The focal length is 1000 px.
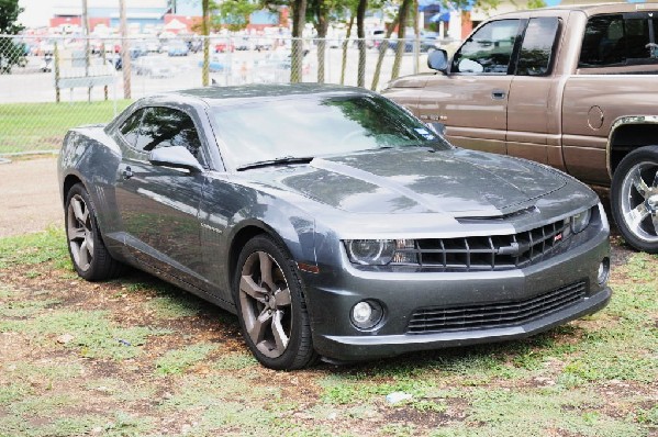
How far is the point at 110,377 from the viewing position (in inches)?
212

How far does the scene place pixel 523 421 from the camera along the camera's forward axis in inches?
175

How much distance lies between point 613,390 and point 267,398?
1683mm

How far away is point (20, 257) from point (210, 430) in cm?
451

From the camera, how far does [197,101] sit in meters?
6.52

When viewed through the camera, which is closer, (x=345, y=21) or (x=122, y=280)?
(x=122, y=280)

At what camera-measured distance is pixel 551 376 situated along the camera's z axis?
16.7 ft

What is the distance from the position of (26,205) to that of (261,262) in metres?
6.94

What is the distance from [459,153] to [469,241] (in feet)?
4.99

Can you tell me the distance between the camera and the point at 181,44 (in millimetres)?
23188

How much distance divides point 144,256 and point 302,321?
1975mm

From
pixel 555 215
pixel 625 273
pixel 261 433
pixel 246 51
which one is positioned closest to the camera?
pixel 261 433

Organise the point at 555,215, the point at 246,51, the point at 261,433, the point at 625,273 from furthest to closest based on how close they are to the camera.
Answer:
1. the point at 246,51
2. the point at 625,273
3. the point at 555,215
4. the point at 261,433

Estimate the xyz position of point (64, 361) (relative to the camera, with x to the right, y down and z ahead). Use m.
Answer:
(-1.50, 0.81, 5.67)

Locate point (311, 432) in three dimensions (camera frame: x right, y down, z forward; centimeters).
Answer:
(-8, 95, 443)

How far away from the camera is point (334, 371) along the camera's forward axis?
530 centimetres

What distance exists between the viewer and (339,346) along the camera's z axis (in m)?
4.96

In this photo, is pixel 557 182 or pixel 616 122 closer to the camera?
pixel 557 182

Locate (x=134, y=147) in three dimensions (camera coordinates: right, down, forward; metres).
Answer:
(-1.36, -0.50, 7.01)

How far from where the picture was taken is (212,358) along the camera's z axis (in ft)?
18.6

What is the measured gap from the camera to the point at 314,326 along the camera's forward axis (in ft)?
16.6

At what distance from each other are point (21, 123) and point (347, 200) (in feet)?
49.5

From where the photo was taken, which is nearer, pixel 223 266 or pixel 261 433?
pixel 261 433
